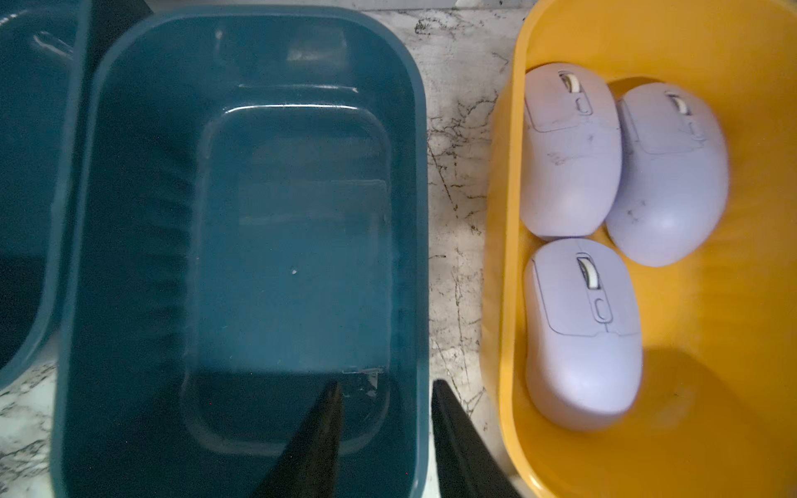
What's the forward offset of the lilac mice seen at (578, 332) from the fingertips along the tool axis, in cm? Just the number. 5.5
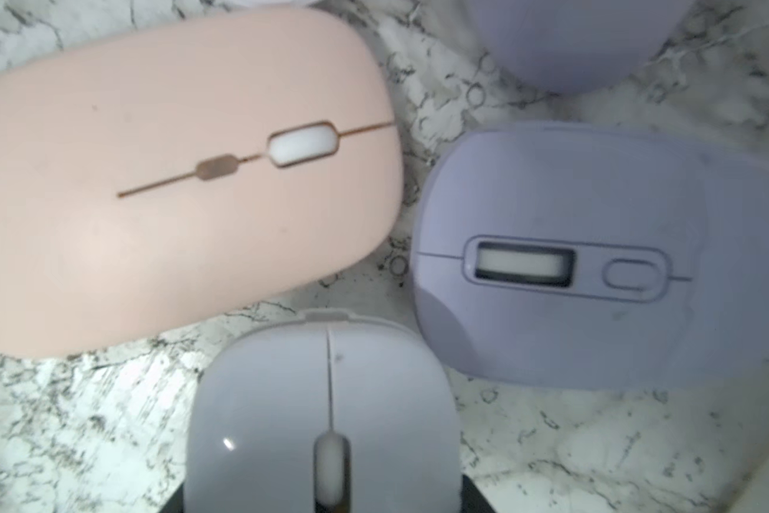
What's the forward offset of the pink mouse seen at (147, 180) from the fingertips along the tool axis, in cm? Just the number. 1.7
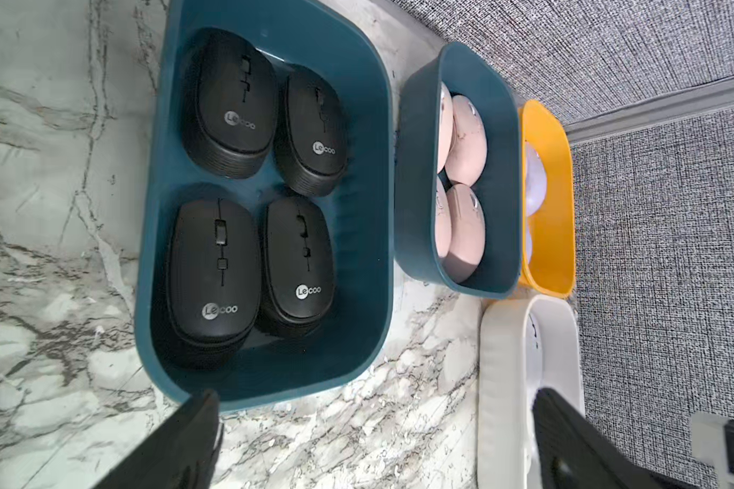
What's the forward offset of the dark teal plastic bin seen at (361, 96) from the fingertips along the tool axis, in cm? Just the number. 26.2
